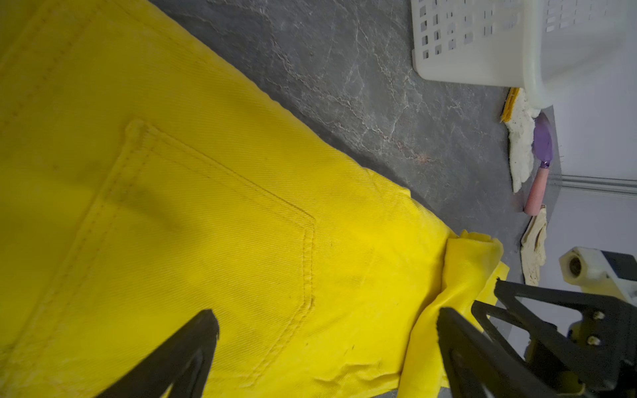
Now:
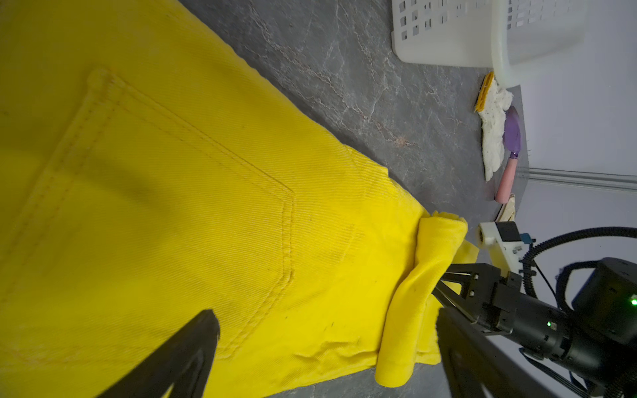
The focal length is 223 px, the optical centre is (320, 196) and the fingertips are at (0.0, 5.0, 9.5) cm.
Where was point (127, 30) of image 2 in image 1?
[159, 78]
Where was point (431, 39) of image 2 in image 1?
[455, 59]
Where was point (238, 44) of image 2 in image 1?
[261, 78]
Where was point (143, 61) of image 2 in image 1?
[173, 105]
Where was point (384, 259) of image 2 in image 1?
[406, 281]
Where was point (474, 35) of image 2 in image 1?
[504, 56]
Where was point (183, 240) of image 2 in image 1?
[209, 272]
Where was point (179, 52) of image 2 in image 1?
[207, 94]
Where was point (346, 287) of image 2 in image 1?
[367, 311]
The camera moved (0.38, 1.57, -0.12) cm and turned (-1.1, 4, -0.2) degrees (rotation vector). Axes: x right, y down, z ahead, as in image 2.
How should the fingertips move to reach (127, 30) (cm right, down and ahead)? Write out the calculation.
Match in image 1: (159, 78)
Lens distortion: small
With the camera's turn undone = (159, 78) rotated by (1.1, -4, 0.2) degrees = (133, 65)
Shift in y = 65 − 30 = 35 px
Pixels from centre = 65 − 196 = -131 px
Depth = (focal length × move down − pixels from centre × move ahead) / shift = (223 × 1.57 − (-131) × (-0.12)) / 35 = (350.11 − 15.72) / 35 = 334.39 / 35 = 9.6 cm
Right of the camera ≈ -8.4 cm
Down from the camera ≈ -6.7 cm
Offset = (right, down, depth) − fingertips = (-8.4, -6.7, 9.6) − (0.0, 5.0, 9.5) = (-8.4, -11.7, 0.1) cm
If I closed now, would that point be between the fingertips? no
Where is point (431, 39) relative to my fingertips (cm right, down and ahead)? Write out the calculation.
Match in image 1: (455, 59)
Lens distortion: small, but non-square pixels can throw off triangulation
Depth ≈ 18.6 cm
Right of the camera ≈ 9.3 cm
Down from the camera ≈ -12.2 cm
Offset = (right, down, depth) − fingertips = (9.3, -12.2, 18.6) − (0.0, 5.0, 9.5) = (9.3, -17.2, 9.1) cm
If I closed now, would that point be between the fingertips? no
